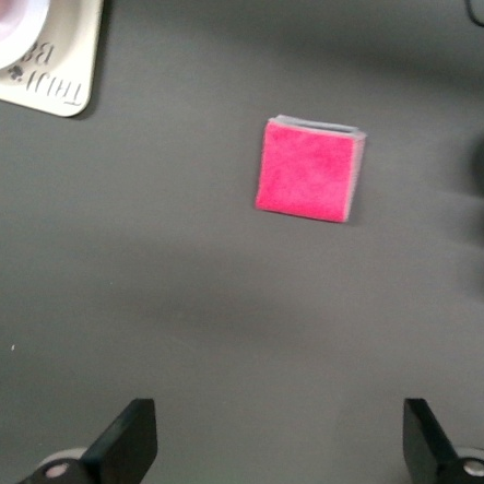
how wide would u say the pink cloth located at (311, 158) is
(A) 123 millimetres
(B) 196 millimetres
A
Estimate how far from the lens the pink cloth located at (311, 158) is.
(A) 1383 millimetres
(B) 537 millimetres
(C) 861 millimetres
B
